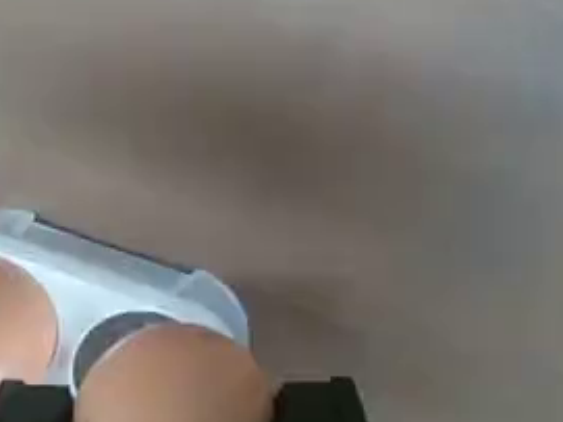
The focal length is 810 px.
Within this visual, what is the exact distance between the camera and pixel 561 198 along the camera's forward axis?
23.6 centimetres

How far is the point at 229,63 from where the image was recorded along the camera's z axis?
0.230 metres

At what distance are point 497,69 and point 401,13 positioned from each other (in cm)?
3.1

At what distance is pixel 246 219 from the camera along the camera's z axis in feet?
0.790

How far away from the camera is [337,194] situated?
0.238 metres

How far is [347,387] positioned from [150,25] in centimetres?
13.4

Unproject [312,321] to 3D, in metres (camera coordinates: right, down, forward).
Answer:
(0.009, 0.033, 0.248)

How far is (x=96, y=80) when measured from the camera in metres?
0.232

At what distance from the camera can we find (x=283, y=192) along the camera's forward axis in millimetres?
238

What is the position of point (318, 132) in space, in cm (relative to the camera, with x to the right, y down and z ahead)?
(1.1, -2.3, 23.4)

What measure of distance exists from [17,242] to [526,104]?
147mm

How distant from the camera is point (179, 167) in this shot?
23.8cm

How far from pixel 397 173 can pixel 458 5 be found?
0.165 feet

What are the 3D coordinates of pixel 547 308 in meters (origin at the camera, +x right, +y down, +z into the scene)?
(0.078, 0.028, 0.244)

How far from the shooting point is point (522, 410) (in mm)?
252

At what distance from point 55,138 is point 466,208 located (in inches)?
4.85

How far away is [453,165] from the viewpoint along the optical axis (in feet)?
0.769

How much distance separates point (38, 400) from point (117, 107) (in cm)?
12.4
